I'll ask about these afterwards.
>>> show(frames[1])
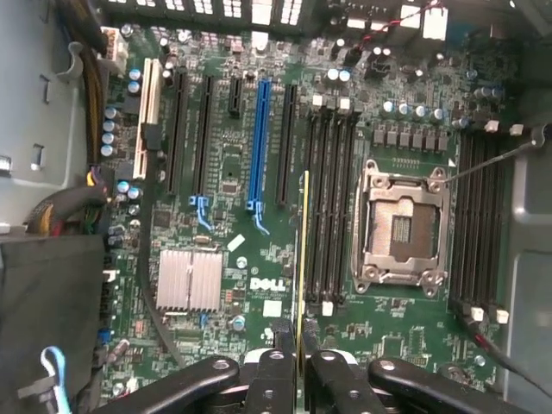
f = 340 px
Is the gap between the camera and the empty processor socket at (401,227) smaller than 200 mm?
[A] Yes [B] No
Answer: [B]
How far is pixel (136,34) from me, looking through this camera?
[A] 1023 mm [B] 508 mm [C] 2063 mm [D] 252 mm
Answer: [D]
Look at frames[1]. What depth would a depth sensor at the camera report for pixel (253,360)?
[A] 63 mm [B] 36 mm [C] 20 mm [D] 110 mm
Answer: [D]
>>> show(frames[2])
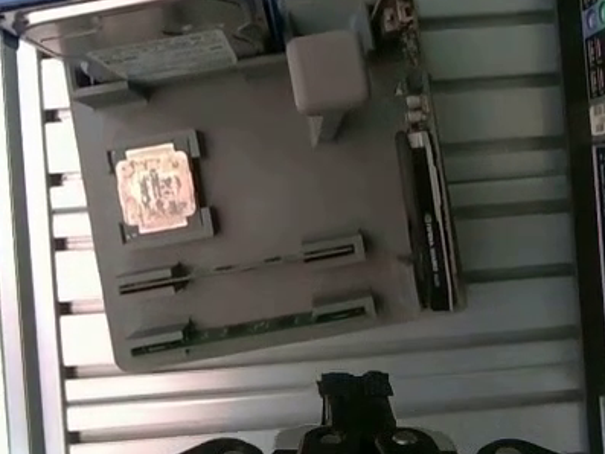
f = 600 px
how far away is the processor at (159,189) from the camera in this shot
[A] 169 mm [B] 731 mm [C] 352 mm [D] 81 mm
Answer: [C]
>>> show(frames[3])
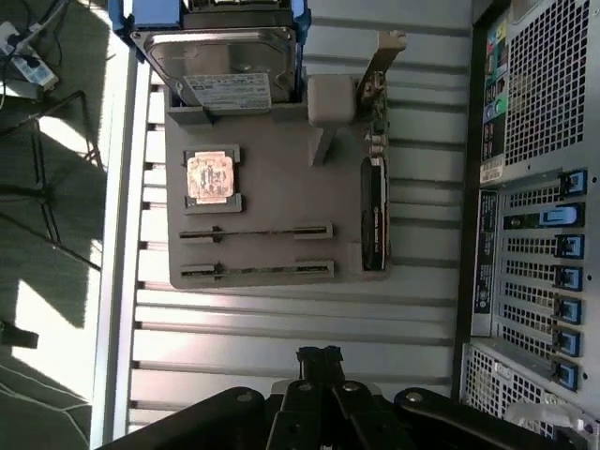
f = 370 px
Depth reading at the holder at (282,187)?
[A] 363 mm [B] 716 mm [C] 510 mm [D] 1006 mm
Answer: [A]
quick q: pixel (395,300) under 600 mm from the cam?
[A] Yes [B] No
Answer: [A]
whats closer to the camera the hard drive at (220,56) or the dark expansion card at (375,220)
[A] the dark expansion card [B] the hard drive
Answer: [B]
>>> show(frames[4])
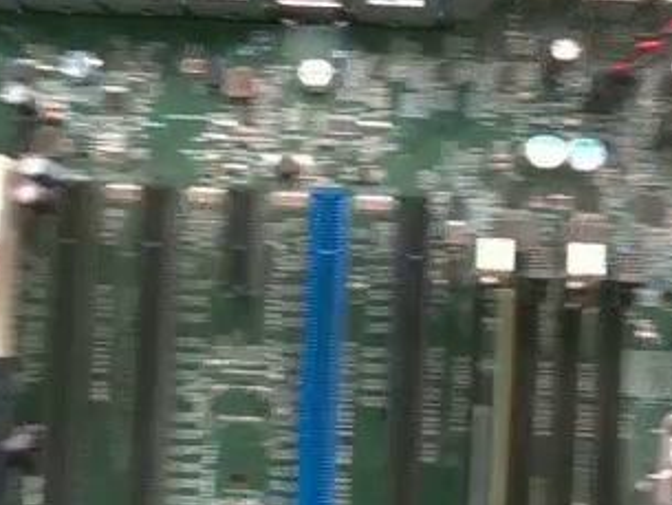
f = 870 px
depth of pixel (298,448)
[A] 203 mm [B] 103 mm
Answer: [A]
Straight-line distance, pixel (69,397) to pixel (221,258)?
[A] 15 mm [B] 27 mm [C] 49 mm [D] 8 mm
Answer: [C]
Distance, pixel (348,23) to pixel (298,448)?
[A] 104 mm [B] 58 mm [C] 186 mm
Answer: [A]
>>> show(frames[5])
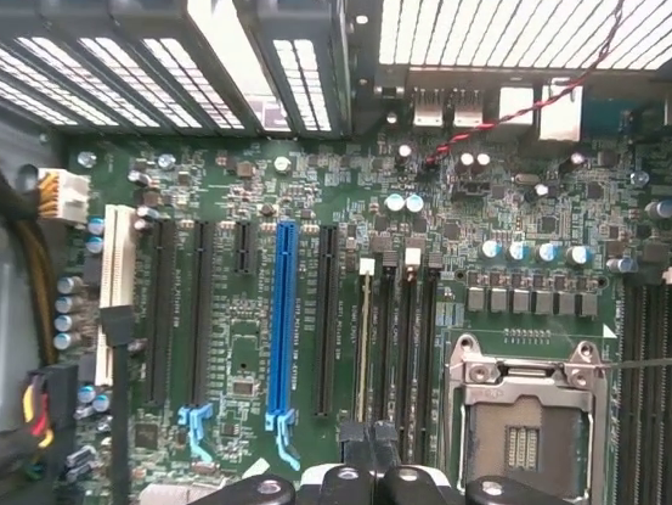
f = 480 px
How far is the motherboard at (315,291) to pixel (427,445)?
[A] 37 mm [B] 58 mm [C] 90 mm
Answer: [C]
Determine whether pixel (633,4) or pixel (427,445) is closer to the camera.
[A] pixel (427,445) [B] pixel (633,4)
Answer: [B]
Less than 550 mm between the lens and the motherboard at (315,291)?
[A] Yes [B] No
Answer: [A]
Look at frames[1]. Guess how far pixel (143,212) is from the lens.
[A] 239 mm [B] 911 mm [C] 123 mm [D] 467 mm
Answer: [A]
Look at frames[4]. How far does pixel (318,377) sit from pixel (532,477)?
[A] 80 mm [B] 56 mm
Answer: [B]
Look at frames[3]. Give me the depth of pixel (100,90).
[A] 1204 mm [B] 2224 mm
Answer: [A]
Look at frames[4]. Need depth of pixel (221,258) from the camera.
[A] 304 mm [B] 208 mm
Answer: [B]
